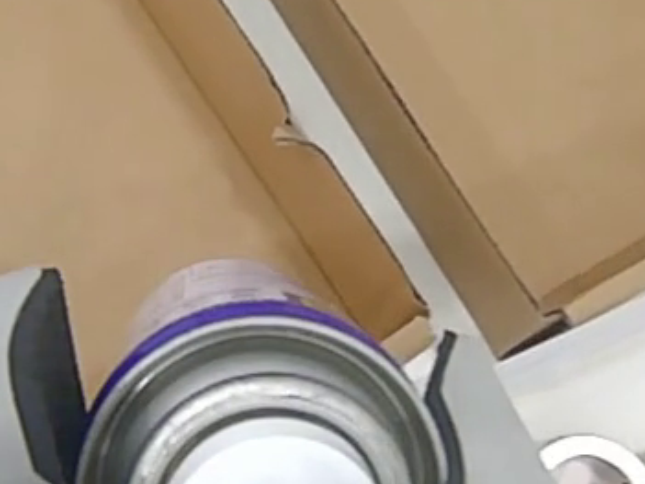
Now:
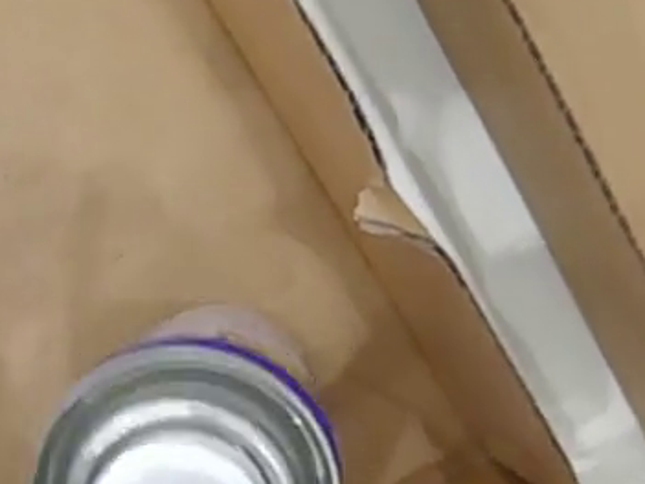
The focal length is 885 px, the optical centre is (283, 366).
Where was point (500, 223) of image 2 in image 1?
[378, 203]
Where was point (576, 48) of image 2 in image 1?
[418, 100]
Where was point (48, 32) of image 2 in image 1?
[90, 89]
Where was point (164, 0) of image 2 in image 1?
[162, 72]
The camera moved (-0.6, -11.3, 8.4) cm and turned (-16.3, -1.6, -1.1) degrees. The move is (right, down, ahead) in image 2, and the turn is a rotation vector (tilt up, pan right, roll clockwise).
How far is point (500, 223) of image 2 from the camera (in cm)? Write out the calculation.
In image 1: (378, 203)
Lens distortion: small
Without the rotation = (378, 203) rotated by (16.3, 1.6, 1.1) degrees = (420, -79)
Disparity in y = -79 - 223 = -302 px
Pixels from centre = -79 - 366 = -445 px
Depth = (focal length * move down - pixels from centre * move ahead) / disparity = (885 * (-11.3) - (-445) * 8.4) / (-302) = (-10000.5 - (-3738)) / (-302) = -6262.5 / (-302) = 20.7 cm
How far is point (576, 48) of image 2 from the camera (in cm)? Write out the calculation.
In image 1: (418, 100)
Lens distortion: small
Without the rotation = (418, 100) rotated by (16.3, 1.6, 1.1) degrees = (473, -208)
Disparity in y = -208 - 48 = -256 px
Pixels from centre = -208 - 366 = -574 px
Depth = (focal length * move down - pixels from centre * move ahead) / disparity = (885 * (-11.3) - (-574) * 8.4) / (-256) = (-10000.5 - (-4821.6)) / (-256) = -5178.9 / (-256) = 20.2 cm
